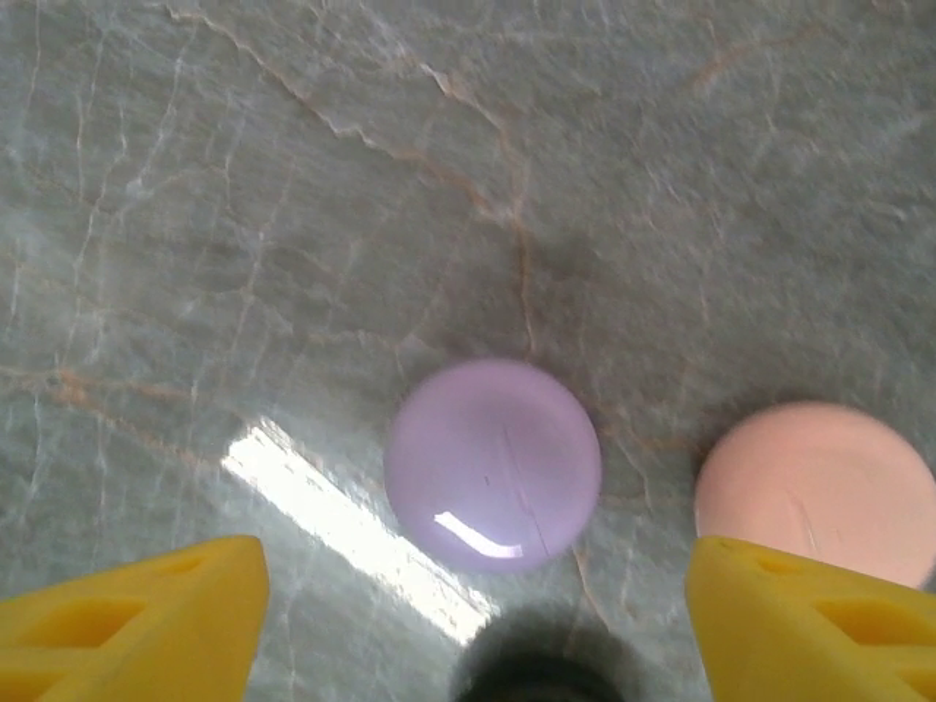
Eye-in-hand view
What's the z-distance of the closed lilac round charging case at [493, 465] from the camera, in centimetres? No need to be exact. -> About 12 centimetres.
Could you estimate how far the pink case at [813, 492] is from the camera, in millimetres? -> Estimated at 117 millimetres.
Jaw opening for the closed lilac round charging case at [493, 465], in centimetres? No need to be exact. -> About 5 centimetres.
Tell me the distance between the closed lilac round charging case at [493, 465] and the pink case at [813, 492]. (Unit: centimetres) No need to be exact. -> Somewhere around 7 centimetres.
